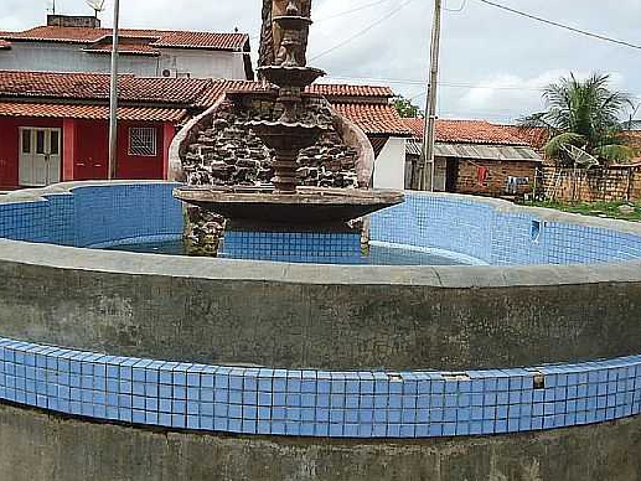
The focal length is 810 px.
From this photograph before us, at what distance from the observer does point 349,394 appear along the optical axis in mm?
3253

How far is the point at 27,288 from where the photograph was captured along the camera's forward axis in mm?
3556

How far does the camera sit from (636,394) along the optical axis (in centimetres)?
362

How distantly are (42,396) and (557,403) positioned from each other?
215cm

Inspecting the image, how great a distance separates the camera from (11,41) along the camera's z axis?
107 ft

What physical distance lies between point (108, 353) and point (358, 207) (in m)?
3.82

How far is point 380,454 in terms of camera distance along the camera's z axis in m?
3.33

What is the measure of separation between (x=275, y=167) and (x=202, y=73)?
86.1 feet

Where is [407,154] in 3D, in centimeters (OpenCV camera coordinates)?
(360, -358, 3369)

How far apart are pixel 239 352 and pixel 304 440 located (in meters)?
0.44

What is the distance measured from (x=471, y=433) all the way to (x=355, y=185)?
10.9 m

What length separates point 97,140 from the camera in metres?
26.6

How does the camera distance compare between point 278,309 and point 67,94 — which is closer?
point 278,309

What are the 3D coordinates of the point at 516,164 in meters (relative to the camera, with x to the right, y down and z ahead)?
(8.57, -3.34, 35.63)

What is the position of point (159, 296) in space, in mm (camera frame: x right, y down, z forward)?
(-675, 235, 3401)

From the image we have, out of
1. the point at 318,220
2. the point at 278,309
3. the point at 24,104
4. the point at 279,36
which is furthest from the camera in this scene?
the point at 24,104

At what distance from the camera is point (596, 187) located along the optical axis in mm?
31759

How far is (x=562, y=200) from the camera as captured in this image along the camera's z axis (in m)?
32.2

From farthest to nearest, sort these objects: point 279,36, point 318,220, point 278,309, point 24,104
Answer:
point 24,104
point 279,36
point 318,220
point 278,309

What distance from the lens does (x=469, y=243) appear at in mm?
9743

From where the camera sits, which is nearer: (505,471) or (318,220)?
(505,471)

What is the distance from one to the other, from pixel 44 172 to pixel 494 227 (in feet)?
70.7
